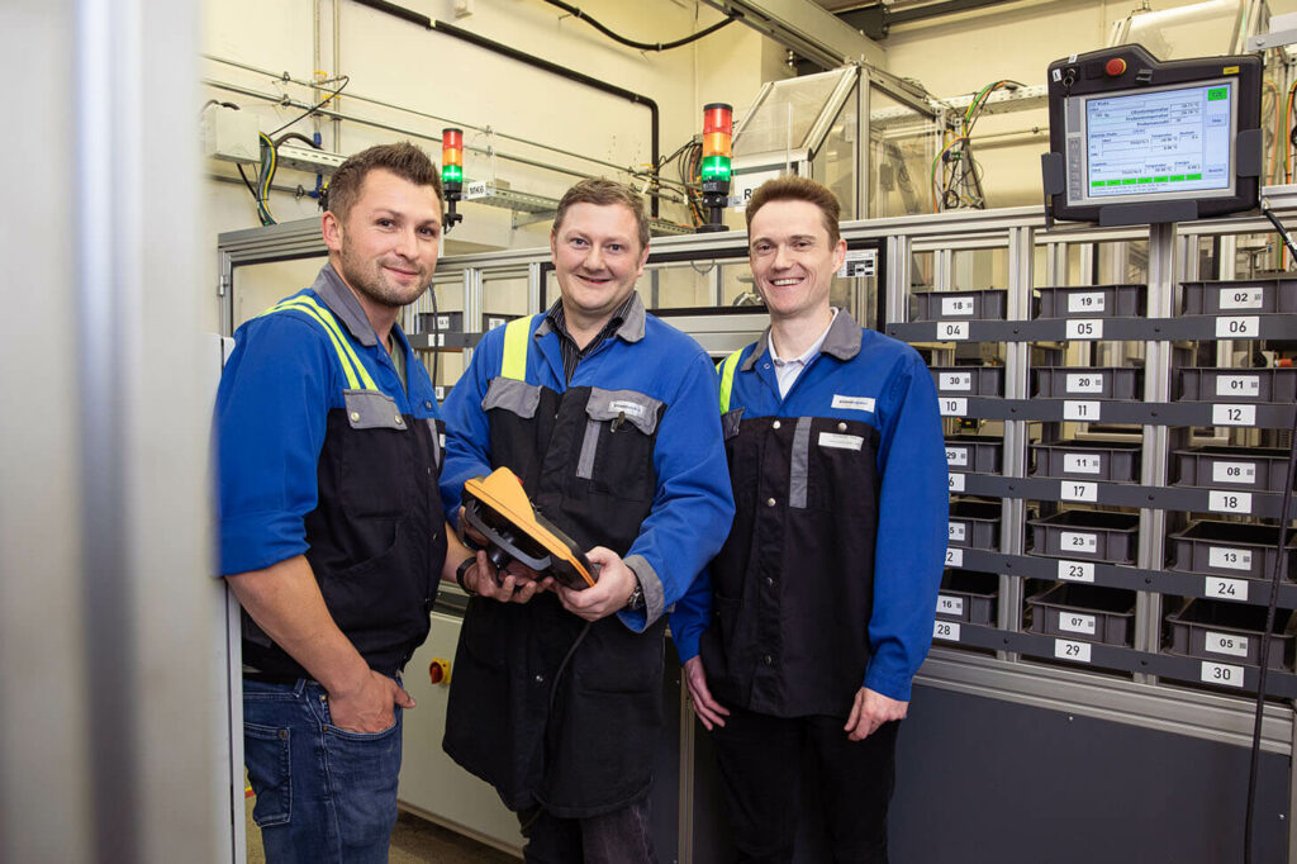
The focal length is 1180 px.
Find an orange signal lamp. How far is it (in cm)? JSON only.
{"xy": [716, 162], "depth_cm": 288.0}
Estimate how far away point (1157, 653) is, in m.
2.148
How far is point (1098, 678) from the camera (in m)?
2.223
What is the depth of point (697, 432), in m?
2.050
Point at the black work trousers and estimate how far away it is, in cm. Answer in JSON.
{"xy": [779, 786], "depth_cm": 218.7}
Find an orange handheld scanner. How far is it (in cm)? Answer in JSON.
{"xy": [522, 531], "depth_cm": 181.8}
